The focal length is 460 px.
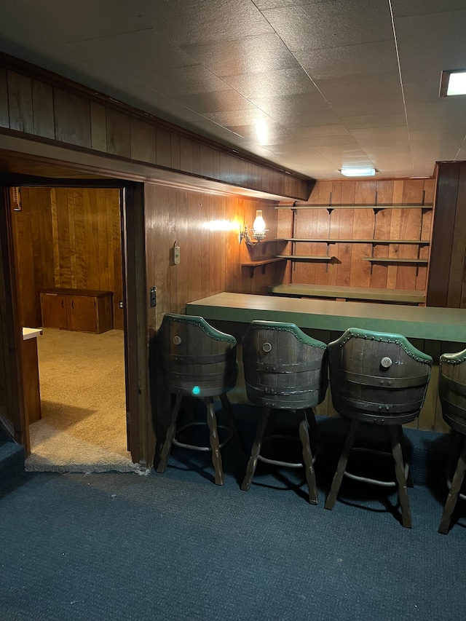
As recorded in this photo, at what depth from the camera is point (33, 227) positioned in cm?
643

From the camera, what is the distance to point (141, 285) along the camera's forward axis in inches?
112

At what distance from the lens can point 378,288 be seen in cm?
565

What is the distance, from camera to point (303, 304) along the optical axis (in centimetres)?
327

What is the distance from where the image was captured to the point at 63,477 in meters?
2.89

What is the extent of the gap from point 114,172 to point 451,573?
2540 mm

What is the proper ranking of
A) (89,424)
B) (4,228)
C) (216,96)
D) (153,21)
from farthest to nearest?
1. (89,424)
2. (4,228)
3. (216,96)
4. (153,21)

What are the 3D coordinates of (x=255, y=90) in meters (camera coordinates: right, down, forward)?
(0.09, -0.88, 1.85)

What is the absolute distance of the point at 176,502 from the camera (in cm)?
262

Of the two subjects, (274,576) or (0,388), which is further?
(0,388)

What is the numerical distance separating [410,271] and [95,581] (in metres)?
4.76

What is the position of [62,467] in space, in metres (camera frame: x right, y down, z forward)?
(-1.09, 1.00, 2.97)

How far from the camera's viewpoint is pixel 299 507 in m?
2.58

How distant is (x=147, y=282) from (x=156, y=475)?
1216mm

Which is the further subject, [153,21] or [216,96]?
[216,96]

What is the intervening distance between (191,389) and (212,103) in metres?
1.56

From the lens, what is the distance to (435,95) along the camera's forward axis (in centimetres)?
186

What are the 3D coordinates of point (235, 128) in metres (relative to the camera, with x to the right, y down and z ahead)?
(0.01, -1.00, 2.55)

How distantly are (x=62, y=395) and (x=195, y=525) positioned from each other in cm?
225

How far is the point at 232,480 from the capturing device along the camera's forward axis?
284 cm

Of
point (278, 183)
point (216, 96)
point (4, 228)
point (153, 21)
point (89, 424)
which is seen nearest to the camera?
point (153, 21)

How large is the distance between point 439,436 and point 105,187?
2550 millimetres

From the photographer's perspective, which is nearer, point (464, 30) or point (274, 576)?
point (464, 30)
